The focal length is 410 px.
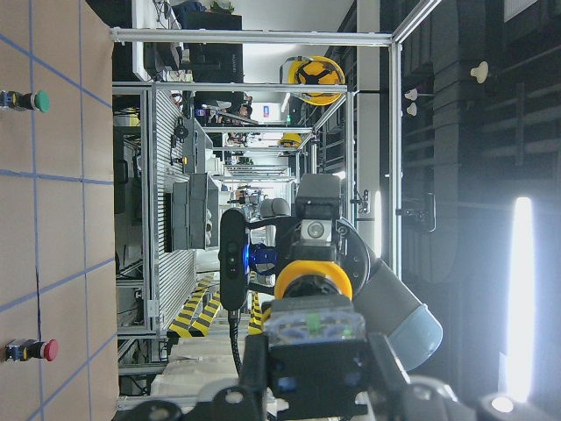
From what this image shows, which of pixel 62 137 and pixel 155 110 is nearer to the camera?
pixel 62 137

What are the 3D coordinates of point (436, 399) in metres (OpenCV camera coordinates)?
(0.040, 0.048, 0.105)

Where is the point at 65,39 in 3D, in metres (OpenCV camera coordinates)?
(-0.513, -0.408, 0.955)

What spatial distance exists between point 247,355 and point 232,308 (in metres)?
0.212

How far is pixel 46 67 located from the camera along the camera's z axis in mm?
865

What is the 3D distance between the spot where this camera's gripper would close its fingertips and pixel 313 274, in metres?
0.046

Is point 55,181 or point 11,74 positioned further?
point 55,181

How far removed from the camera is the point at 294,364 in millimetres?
134

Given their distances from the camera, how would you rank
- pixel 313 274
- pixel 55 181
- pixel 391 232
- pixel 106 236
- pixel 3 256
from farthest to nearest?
pixel 391 232 > pixel 106 236 > pixel 55 181 > pixel 3 256 > pixel 313 274

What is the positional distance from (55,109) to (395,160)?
974 millimetres

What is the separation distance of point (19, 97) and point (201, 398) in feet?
2.517

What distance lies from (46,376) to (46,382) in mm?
13

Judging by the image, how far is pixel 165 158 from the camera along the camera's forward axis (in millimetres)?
2031

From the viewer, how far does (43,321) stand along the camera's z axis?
840 mm

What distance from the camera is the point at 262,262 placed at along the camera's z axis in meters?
0.337

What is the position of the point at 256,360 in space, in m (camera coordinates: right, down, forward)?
(-0.008, 0.046, 0.128)

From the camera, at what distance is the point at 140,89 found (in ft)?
6.098

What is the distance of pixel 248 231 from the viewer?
0.346m

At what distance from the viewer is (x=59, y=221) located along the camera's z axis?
91.6 cm

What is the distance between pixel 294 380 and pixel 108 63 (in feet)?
4.369

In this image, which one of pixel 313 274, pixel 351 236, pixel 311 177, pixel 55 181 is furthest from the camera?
pixel 55 181

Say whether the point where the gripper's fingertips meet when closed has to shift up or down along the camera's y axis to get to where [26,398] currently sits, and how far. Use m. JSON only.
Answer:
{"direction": "down", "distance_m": 0.300}

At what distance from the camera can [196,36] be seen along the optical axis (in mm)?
1308

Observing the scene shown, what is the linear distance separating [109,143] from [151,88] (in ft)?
2.404

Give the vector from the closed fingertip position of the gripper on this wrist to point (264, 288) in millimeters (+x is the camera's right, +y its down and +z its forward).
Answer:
(-28, 7, 183)

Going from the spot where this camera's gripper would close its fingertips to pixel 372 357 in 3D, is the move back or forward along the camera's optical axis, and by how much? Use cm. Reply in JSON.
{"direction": "back", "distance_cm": 3.4}

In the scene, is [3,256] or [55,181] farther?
[55,181]
